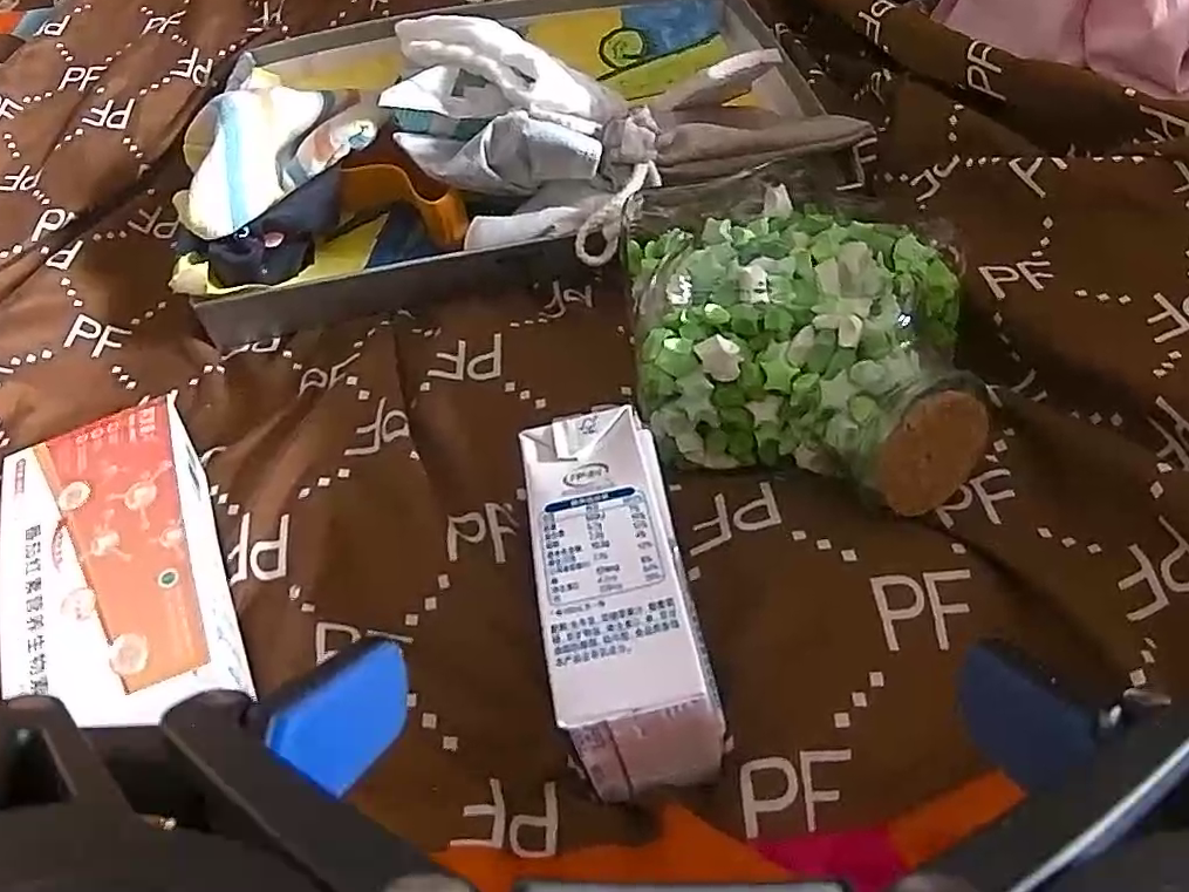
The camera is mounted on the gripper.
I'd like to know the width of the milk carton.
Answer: ~4.1 cm
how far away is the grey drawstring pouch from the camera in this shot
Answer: ~39.9 cm
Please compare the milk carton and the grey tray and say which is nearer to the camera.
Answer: The milk carton
